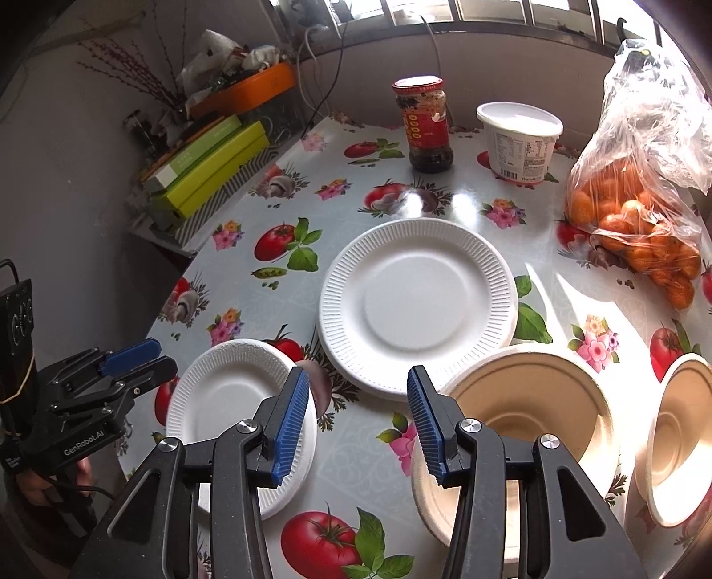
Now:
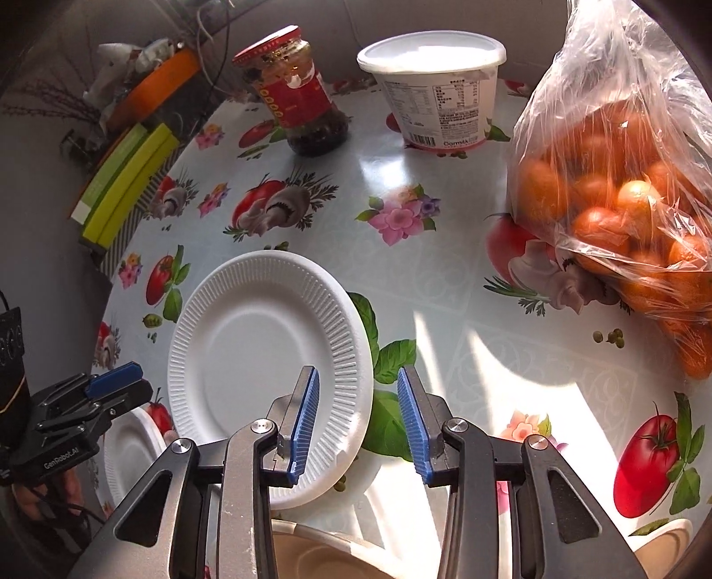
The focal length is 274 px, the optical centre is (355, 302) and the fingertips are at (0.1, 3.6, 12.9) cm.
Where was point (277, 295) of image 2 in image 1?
[440, 246]
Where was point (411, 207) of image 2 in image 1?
[509, 211]
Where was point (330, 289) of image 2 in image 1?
[486, 244]
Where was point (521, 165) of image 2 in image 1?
[574, 191]
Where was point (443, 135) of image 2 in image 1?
[523, 173]
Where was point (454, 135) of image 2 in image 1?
[529, 174]
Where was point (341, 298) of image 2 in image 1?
[492, 247]
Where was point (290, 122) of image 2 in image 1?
[423, 144]
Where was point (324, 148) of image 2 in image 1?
[439, 168]
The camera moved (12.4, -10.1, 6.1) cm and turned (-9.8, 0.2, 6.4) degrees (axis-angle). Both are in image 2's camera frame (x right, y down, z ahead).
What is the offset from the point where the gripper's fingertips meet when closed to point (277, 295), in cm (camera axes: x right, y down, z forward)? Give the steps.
Match in image 1: (440, 246)
Lens distortion: small
With the camera's turn undone = (440, 246) rotated by (9.8, -0.2, -6.4) degrees = (434, 185)
Shift in x = 434 − 277 = 157 px
Pixels from centre = 434 − 355 = 79 px
Depth = (focal length × move right − pixels from centre × move ahead) ÷ shift = (274 × 12.4 − 79 × 6.1) ÷ 157 = (3397.6 − 481.9) ÷ 157 = 2915.7 ÷ 157 = 18.6 cm
Right of the camera = (x − centre x) × depth ÷ focal length = (277 − 355) × 18.6 ÷ 274 = -5.3 cm
Down from the camera = (y − centre y) × depth ÷ focal length = (295 − 302) × 18.6 ÷ 274 = -0.5 cm
Offset = (right, down, depth) − fingertips = (-5.3, -0.5, 18.6) − (0.1, 3.6, 12.9) = (-5.4, -4.1, 5.7) cm
Between the fingers? no
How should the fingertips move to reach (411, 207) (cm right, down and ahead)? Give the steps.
Match in image 1: (509, 211)
Lens distortion: too large to triangulate
Depth by eye ≈ 18.7 cm
Right of the camera ≈ 4.1 cm
Down from the camera ≈ -6.9 cm
Offset = (right, down, depth) − fingertips = (4.1, -6.9, 18.7) − (0.1, 3.6, 12.9) = (4.0, -10.5, 5.8) cm
Between the fingers? no
